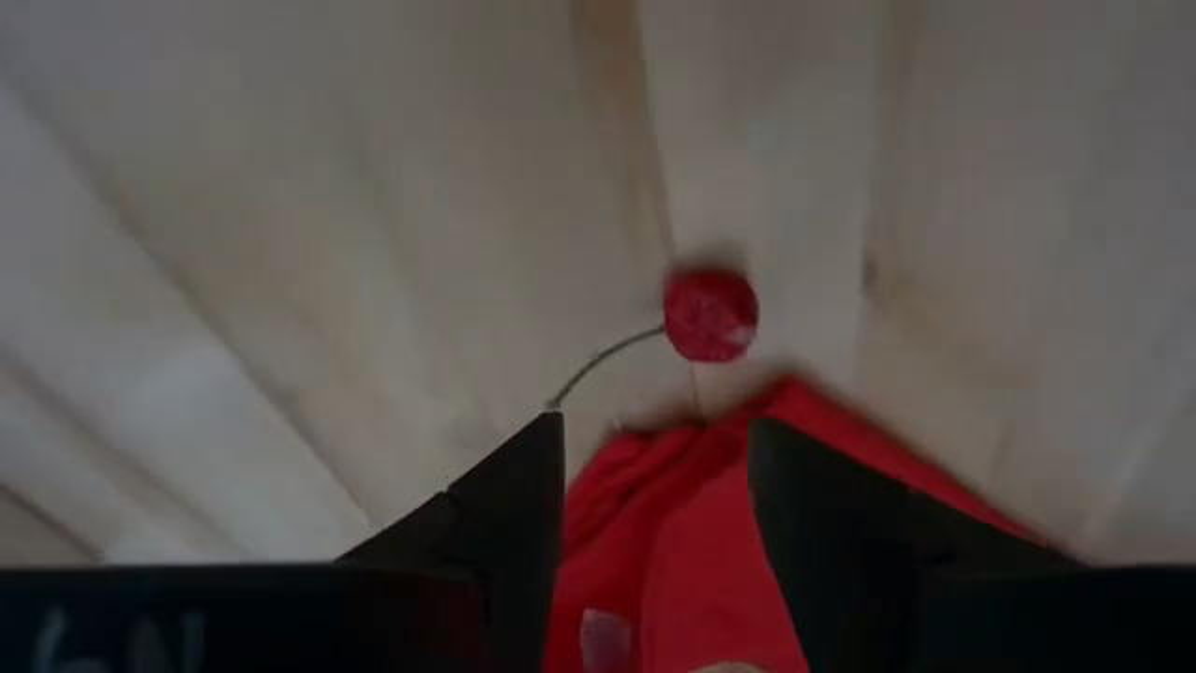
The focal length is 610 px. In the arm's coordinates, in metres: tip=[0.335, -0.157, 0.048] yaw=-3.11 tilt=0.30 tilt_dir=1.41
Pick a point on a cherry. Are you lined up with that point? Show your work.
Cherry: at (712, 313)
Where the gripper would land: (655, 286)
Error right in the image ~ 0.014 m
Error up in the image ~ 0.000 m
Image right, in the arm's axes = (cos(yaw), sin(yaw)) = (cos(-3.11), sin(-3.11)) = (-1.000, -0.032)
Image up, in the arm's axes = (-sin(yaw), cos(yaw)) = (0.032, -1.000)
Move = error right * image right + error up * image up = 0.014 * (-1.000, -0.032) + 0.000 * (0.032, -1.000) = (-0.014, 0.000) m
New position = tip + move = (0.335, -0.157) + (-0.014, 0.000) = (0.321, -0.157) m
Length of the move = sqrt((-0.014)**2 + 0.000**2) = 0.014 m
Lined up (within 0.02 m)? 0.014 < 0.02, so yes
